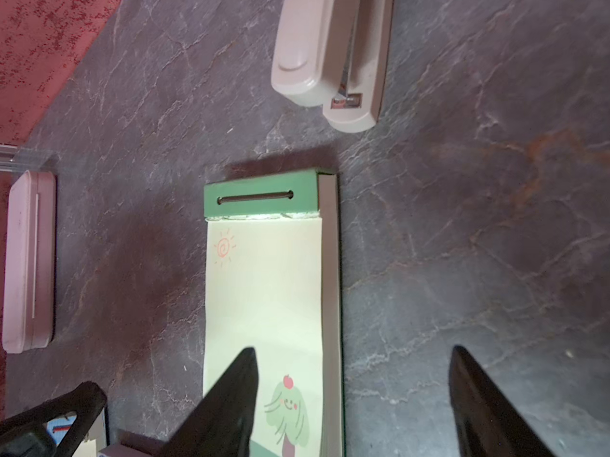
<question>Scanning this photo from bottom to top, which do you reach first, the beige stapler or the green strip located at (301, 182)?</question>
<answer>the green strip</answer>
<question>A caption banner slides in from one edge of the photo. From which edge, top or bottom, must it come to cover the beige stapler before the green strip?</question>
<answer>top</answer>
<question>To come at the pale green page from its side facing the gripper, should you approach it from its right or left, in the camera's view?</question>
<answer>right</answer>
